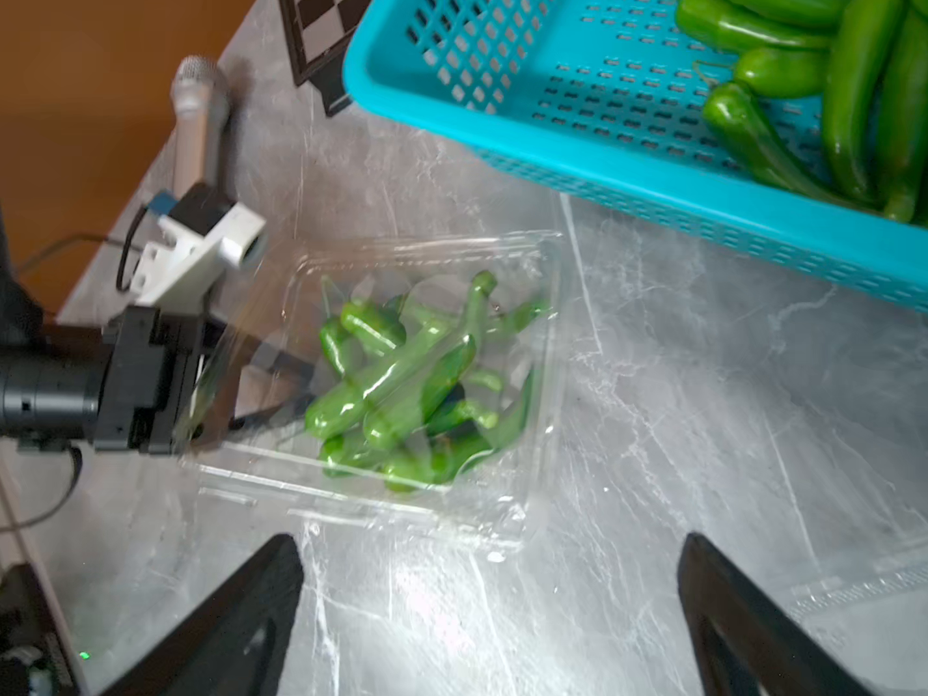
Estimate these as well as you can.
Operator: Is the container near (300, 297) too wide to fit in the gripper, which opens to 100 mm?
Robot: yes
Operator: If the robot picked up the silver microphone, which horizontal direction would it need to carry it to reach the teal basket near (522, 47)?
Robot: right
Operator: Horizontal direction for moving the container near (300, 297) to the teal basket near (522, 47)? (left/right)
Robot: right
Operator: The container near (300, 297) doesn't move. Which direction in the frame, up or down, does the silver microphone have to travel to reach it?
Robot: down
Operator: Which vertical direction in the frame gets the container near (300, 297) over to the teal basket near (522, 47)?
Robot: up
